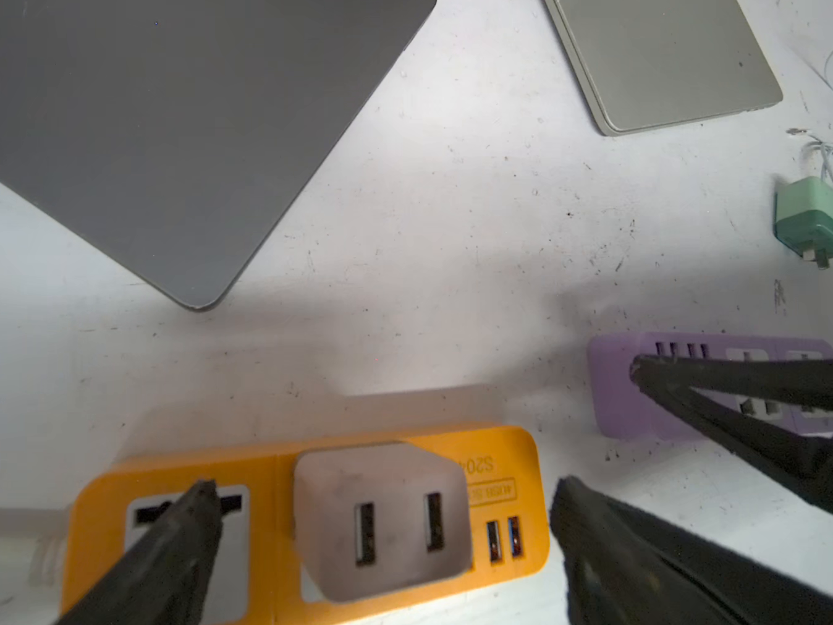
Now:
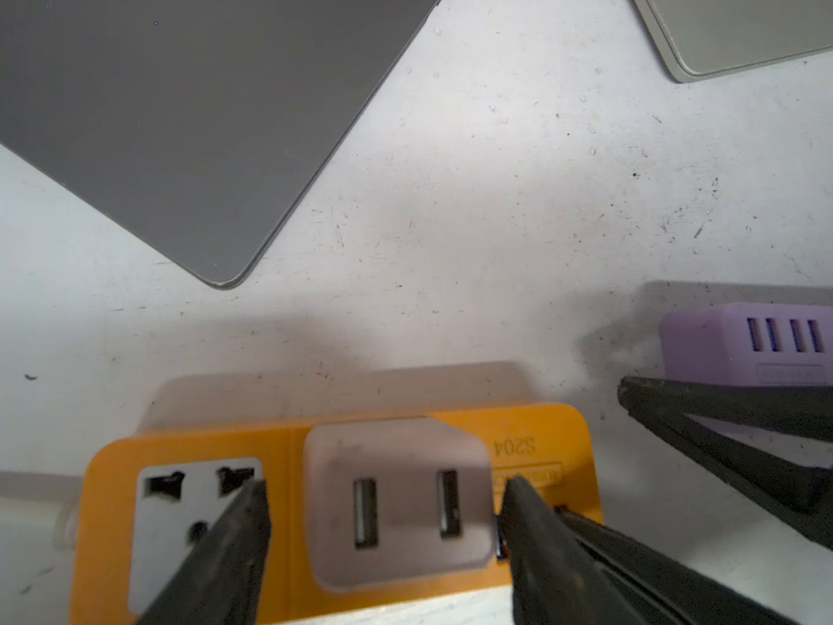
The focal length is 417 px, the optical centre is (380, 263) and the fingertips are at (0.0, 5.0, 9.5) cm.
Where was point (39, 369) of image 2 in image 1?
[1, 391]
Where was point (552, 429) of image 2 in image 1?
[505, 448]
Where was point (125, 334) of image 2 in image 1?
[95, 355]
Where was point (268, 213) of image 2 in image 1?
[245, 238]
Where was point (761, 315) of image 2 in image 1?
[666, 340]
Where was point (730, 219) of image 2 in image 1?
[643, 255]
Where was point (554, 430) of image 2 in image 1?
[507, 449]
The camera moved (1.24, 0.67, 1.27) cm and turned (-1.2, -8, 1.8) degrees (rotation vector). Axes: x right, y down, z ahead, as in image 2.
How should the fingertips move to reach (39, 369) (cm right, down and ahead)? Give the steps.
Same point in image 1: (1, 391)
Lens distortion: small
Corrected for the turn = (1, 391) rotated by (1.2, 8, -1.8) degrees = (101, 378)
Parallax in x = 101 − 39 = 62 px
Pixels from centre = 101 − 380 = -279 px
Depth = (focal length × move right − pixels from centre × move ahead) ÷ parallax = (417 × 1.24 − (-279) × 1.27) ÷ 62 = (517.08 − (-354.33)) ÷ 62 = 871.41 ÷ 62 = 14.1 cm
Right of the camera ≈ -11.6 cm
Down from the camera ≈ 3.4 cm
From the fingertips = (right, down, depth) − fingertips = (-11.6, 3.4, 14.1) − (0.0, 5.0, 9.5) = (-11.6, -1.6, 4.6) cm
Would the fingertips close on that exact spot? no
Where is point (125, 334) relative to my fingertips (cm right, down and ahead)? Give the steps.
Same point in image 1: (95, 355)
Lens distortion: small
Corrected for the turn = (95, 355) rotated by (1.2, 8, -1.8) degrees = (177, 346)
Parallax in x = 177 − 125 = 52 px
Pixels from centre = 177 − 380 = -203 px
Depth = (focal length × move right − pixels from centre × move ahead) ÷ parallax = (417 × 1.24 − (-203) × 1.27) ÷ 52 = (517.08 − (-257.81)) ÷ 52 = 774.89 ÷ 52 = 14.9 cm
Right of the camera = (x − centre x) × depth ÷ focal length = (125 − 380) × 14.9 ÷ 417 = -9.1 cm
Down from the camera = (y − centre y) × depth ÷ focal length = (334 − 263) × 14.9 ÷ 417 = 2.5 cm
From the fingertips = (right, down, depth) − fingertips = (-9.1, 2.5, 14.9) − (0.0, 5.0, 9.5) = (-9.1, -2.5, 5.4) cm
Would the fingertips close on that exact spot? no
